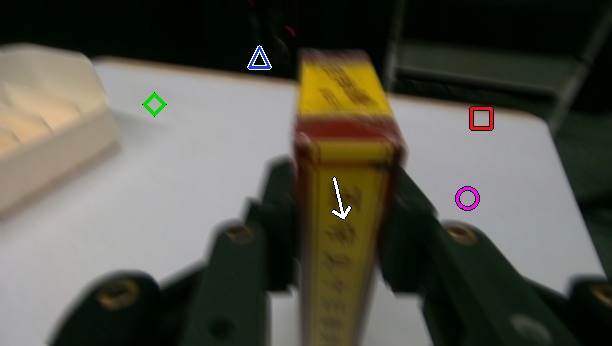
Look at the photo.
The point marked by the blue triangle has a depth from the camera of 1797 millimetres.
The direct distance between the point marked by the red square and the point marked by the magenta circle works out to 150 millimetres.
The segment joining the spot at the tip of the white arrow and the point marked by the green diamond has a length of 418 millimetres.
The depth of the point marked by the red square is 369 millimetres.
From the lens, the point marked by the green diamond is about 426 millimetres away.
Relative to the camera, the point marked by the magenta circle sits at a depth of 266 millimetres.
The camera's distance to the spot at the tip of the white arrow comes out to 83 millimetres.
